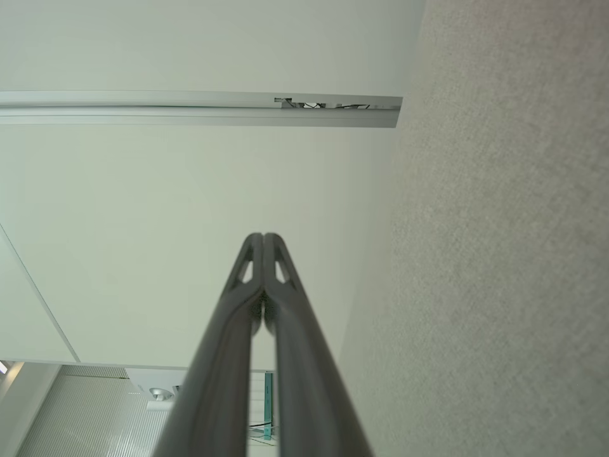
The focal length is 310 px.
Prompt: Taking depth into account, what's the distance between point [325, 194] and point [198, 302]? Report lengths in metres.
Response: Around 0.56 m

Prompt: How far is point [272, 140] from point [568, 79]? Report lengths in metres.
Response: Around 0.58 m

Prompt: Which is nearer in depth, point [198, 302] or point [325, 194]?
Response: Point [325, 194]

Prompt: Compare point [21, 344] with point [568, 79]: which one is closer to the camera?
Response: Point [568, 79]

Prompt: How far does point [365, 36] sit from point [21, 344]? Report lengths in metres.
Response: Around 1.49 m

